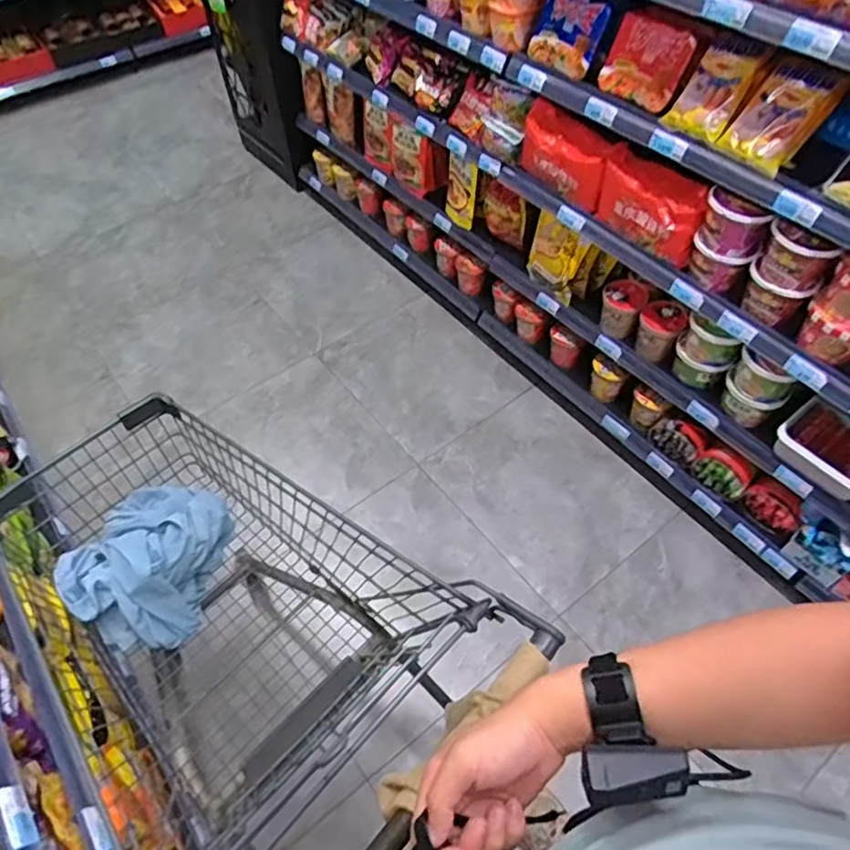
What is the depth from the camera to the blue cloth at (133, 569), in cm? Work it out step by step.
Edges: (55, 565), (220, 564)
True span across the view ≈ 30.8 cm
Apparent span = √((220 − 55)² + (565 − 564)²) = 165 px
Focal length ≈ 620 px
Distance from the camera = focal length × true span ÷ apparent span = 620 × 30.8 ÷ 165 = 115.7 cm
